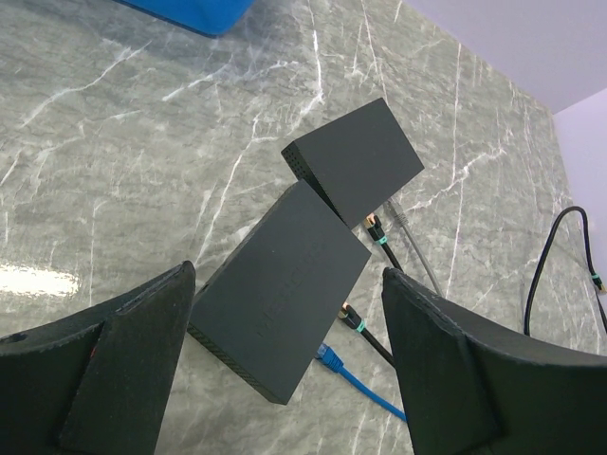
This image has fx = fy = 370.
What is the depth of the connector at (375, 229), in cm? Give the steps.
Actual span ≈ 3.3 cm
Endpoints: (368, 215), (382, 244)
Span in the image = sqrt((382 - 368)^2 + (244 - 215)^2) = 32 px
Depth = focal length * actual span / span in the image = 370 * 3.3 / 32 = 38.2 cm
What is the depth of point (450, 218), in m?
0.488
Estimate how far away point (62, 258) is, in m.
0.238
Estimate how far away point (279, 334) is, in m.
0.281
